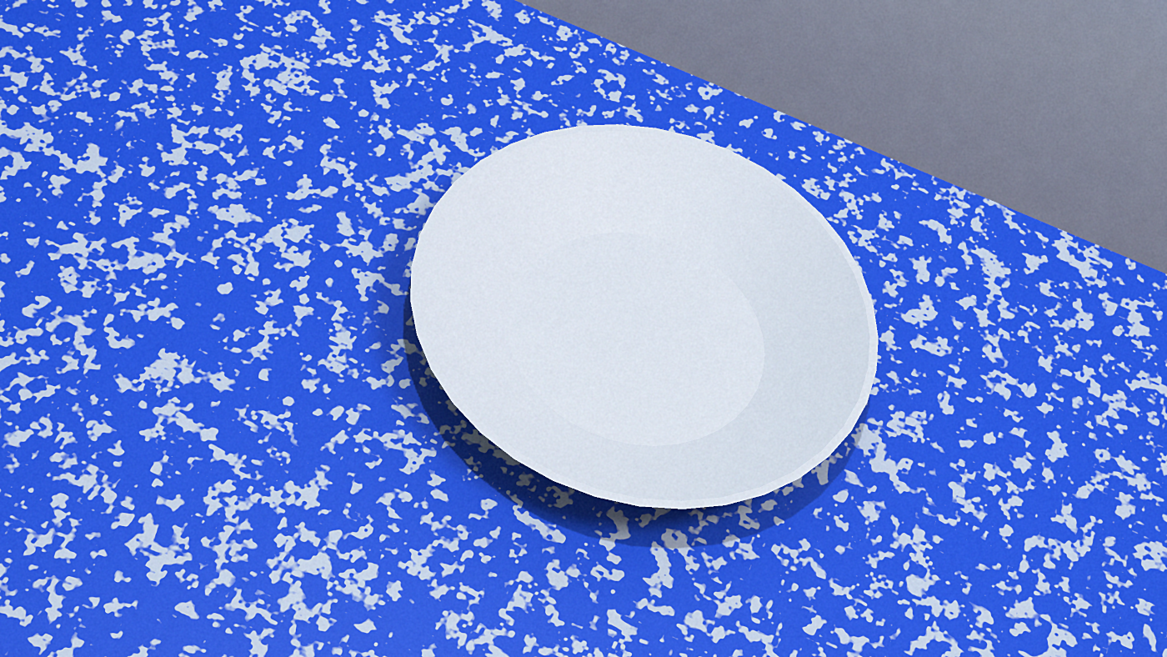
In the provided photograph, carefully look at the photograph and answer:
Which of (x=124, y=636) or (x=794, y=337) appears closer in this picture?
(x=124, y=636)

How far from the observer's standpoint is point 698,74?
935 millimetres

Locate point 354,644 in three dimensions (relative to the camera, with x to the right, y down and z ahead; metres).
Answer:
(-0.069, 0.096, 0.577)

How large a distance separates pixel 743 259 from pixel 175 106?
213 millimetres

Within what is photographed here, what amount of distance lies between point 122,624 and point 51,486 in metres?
0.05

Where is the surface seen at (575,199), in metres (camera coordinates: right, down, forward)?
(-0.003, -0.046, 0.684)

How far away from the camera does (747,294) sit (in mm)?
679

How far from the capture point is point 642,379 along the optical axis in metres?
0.65

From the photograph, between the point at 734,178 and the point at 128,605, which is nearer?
the point at 128,605

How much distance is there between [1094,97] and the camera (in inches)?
33.62

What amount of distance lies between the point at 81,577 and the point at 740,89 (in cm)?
46.6

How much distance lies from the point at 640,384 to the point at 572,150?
0.09m

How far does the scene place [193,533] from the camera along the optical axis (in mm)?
590

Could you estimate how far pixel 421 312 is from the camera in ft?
2.06

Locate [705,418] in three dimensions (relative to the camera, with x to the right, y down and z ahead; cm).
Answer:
(4.1, 3.0, 64.5)

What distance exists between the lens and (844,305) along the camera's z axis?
66.5 centimetres

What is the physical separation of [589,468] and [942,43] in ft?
1.14

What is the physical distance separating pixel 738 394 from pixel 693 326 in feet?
0.10

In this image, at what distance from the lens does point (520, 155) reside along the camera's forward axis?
2.221 ft

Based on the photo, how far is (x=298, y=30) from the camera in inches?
28.48
